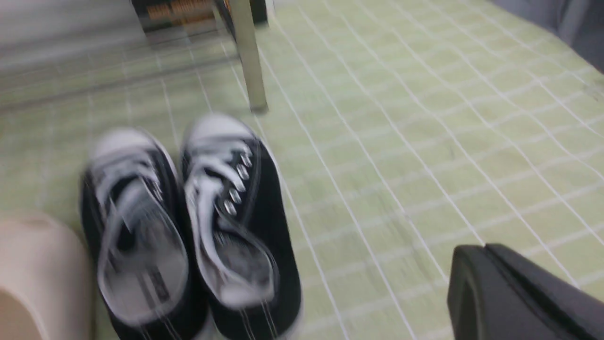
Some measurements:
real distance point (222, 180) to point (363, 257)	136 mm
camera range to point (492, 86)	488 mm
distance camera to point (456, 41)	543 mm
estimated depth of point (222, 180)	316 mm
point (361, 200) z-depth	398 mm
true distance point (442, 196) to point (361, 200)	75 mm
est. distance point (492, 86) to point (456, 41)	91 mm
